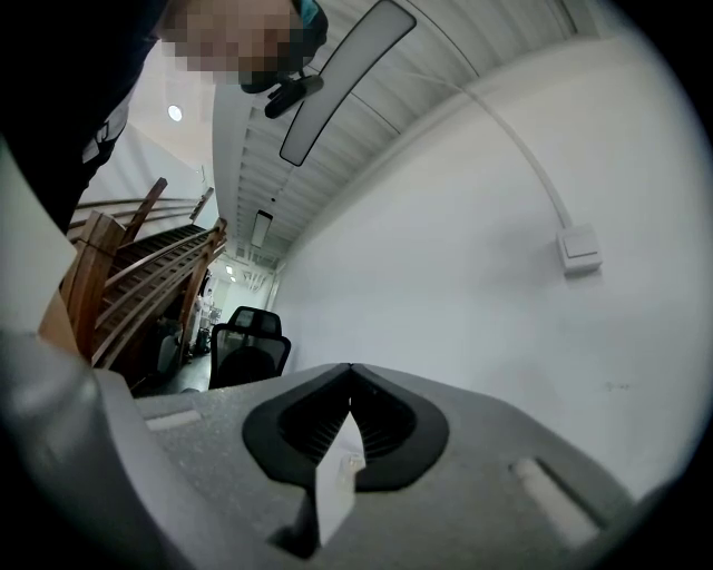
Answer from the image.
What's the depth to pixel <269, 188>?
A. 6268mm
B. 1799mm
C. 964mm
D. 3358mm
B
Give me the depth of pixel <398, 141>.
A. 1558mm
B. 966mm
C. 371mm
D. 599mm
B
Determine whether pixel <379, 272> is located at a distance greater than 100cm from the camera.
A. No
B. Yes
A
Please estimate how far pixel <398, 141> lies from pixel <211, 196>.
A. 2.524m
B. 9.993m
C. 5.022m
C
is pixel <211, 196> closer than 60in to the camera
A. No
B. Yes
A
